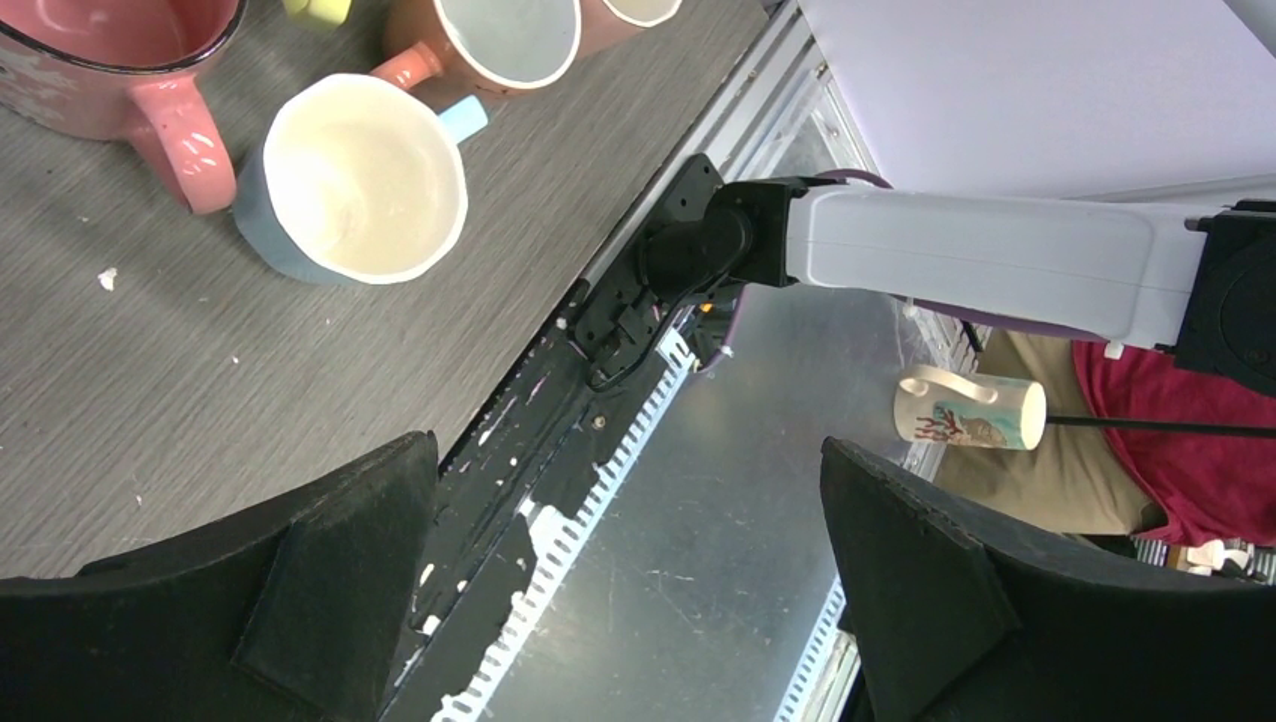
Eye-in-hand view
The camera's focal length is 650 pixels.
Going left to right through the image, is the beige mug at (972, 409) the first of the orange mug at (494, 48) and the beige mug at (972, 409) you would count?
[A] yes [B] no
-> B
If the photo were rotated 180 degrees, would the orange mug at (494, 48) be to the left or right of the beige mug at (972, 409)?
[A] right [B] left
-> A
